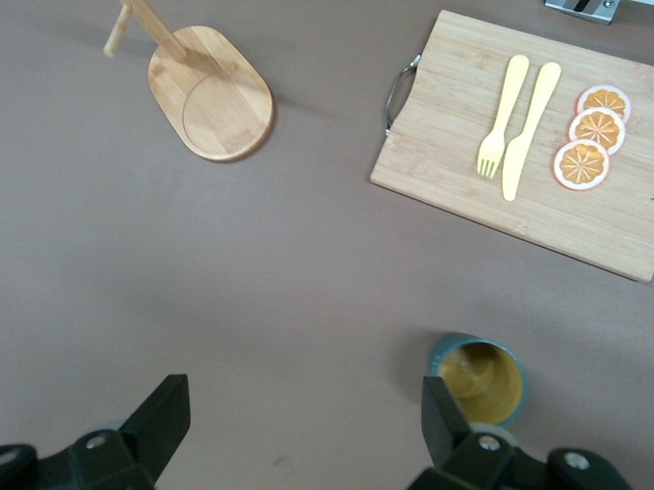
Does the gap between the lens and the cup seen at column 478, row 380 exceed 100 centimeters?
no

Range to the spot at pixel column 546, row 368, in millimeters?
444 millimeters

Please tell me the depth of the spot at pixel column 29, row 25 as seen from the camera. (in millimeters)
619 millimeters

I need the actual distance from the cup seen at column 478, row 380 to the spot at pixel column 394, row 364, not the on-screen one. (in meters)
0.094 meters

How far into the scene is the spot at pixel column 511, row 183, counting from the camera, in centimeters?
45.7 centimeters

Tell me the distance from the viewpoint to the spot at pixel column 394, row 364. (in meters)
0.469 meters

